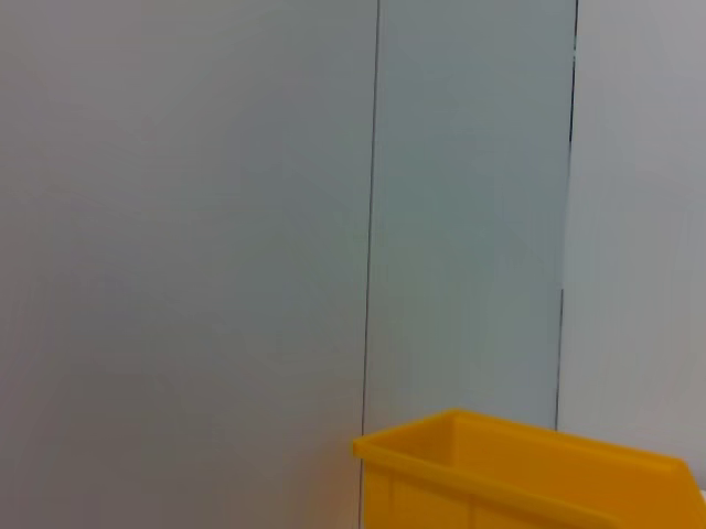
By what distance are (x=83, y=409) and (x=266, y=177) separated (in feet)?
0.628

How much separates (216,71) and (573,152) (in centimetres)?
58.0

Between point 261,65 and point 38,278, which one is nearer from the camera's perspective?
point 38,278

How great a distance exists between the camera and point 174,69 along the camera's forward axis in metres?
0.409

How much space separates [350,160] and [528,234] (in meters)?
0.344

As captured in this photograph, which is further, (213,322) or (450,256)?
(450,256)

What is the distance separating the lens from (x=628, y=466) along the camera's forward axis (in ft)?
1.583

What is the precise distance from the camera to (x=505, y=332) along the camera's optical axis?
30.12 inches

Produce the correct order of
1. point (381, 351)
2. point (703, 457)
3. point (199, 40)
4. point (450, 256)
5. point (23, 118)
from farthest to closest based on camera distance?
point (703, 457)
point (450, 256)
point (381, 351)
point (199, 40)
point (23, 118)

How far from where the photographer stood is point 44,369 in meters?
0.358

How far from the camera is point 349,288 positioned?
0.541 metres

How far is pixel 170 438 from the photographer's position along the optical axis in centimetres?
41.9

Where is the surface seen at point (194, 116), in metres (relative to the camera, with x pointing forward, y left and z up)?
(0.421, 0.094, 0.095)

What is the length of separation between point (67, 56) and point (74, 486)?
23.3 centimetres

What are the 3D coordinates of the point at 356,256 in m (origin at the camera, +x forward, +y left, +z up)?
(0.547, -0.009, 0.009)

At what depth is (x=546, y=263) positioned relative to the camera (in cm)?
84.8

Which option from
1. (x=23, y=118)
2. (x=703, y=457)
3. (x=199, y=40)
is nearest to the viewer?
(x=23, y=118)

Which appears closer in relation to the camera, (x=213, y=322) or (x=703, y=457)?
(x=213, y=322)

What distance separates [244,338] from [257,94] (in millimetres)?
167

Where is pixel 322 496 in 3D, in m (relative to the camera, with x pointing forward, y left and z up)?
(0.529, 0.018, -0.179)

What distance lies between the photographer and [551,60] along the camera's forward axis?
82.1 centimetres

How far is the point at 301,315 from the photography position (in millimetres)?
501

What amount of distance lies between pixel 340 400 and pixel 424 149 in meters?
0.241
